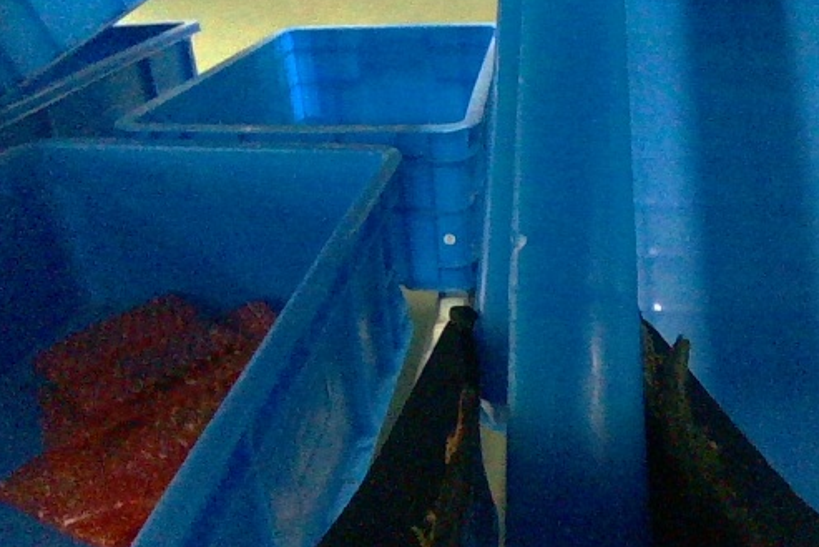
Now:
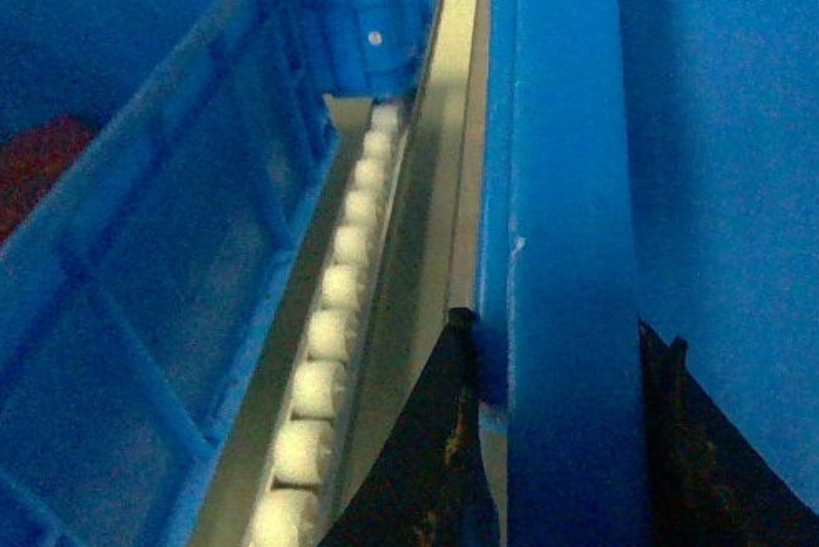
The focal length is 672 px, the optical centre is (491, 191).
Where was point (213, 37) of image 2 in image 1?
[341, 253]
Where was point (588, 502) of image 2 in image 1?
on the gripper
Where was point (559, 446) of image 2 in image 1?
moved
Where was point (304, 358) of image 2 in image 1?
hidden
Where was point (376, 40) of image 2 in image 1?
[450, 241]
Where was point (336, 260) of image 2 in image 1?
hidden
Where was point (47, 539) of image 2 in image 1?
out of view
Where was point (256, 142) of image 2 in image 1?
[356, 337]
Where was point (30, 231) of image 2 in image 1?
[211, 425]
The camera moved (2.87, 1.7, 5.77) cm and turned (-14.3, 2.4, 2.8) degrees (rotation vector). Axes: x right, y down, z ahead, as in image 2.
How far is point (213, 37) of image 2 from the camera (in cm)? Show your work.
Match in image 1: (341, 253)
Lens distortion: small
With the camera's turn undone = (341, 253) rotated by (14.3, -2.4, -2.8) degrees = (309, 92)
Disparity in x = 309 - 213 = 96 px
Pixels from centre = 309 - 491 = -182 px
Depth = (focal length * move right - pixels from centre * move ahead) / disparity = (672 * 2.87 - (-182) * 5.77) / 96 = (1928.64 - (-1050.14)) / 96 = 2978.78 / 96 = 31.0 cm
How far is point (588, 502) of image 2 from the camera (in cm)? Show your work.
Match in image 1: it moves with the camera, so can't triangulate
Estimated depth: about 6.9 cm
